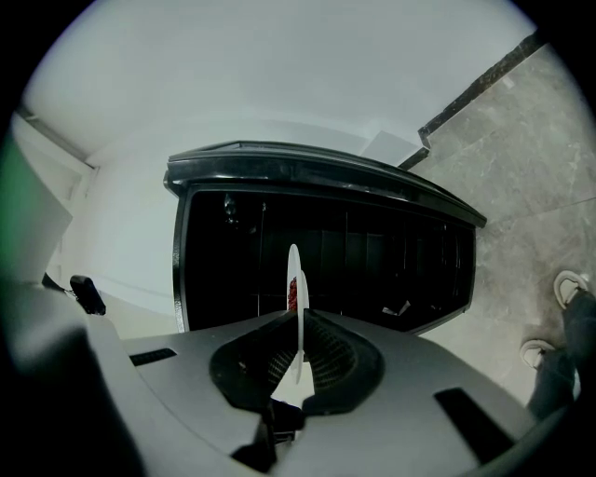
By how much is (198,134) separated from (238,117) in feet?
0.969

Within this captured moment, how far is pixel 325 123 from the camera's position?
2.032ft

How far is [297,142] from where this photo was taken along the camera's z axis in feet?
2.346

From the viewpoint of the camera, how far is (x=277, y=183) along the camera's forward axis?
0.804 ft

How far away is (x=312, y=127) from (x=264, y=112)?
0.266m

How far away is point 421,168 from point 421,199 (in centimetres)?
82.7

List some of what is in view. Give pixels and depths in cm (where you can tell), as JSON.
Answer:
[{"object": "red food", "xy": [291, 293]}, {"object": "plate", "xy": [294, 265]}, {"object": "fridge", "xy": [373, 261], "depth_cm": 60.4}]

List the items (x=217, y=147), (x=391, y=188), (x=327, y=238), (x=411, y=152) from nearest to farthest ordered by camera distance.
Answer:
(x=391, y=188) < (x=217, y=147) < (x=327, y=238) < (x=411, y=152)

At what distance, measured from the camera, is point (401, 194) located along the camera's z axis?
25.7cm

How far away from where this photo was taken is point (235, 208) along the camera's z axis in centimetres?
28.5

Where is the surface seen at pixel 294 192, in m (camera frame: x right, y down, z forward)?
(-0.008, -0.085, 0.258)

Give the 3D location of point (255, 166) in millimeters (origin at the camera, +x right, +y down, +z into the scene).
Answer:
(-70, -115, 208)

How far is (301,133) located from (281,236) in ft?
1.926

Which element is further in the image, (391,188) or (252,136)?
(252,136)

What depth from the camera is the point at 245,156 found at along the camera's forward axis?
0.643ft

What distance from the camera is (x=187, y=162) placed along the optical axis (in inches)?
7.25

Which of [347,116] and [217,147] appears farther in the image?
[347,116]

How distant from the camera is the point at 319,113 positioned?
57.5 centimetres
